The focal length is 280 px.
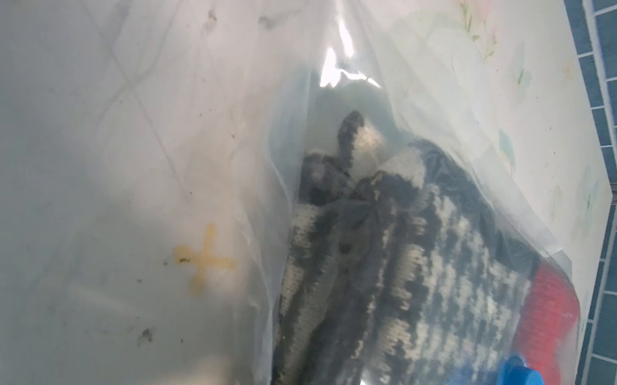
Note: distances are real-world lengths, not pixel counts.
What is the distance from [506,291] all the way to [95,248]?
0.202m

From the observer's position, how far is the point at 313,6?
0.124m

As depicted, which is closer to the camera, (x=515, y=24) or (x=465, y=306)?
(x=465, y=306)

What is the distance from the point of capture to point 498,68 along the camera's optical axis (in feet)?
0.837

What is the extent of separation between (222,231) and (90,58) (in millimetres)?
61

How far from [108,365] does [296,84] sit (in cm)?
11.3

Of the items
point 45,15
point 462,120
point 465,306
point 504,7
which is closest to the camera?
point 45,15

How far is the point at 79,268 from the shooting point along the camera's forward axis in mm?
70

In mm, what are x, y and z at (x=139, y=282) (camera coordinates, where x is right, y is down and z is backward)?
(-53, 26, -80)

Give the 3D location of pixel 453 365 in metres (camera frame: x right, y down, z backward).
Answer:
(0.066, 0.076, -0.138)

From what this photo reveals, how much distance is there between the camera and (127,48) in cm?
7.9

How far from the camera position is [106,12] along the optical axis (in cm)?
7.5

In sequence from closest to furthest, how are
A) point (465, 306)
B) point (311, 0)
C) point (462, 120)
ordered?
point (311, 0)
point (465, 306)
point (462, 120)

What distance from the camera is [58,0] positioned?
0.068 meters

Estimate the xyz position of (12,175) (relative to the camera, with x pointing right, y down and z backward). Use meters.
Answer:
(-0.073, -0.004, -0.061)

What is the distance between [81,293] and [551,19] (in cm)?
42.7

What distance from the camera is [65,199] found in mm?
68

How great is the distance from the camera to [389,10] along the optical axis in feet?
0.518

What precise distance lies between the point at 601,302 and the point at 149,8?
905 millimetres

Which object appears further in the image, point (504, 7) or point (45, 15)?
point (504, 7)

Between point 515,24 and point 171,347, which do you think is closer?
point 171,347

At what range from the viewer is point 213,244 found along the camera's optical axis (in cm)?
9.7
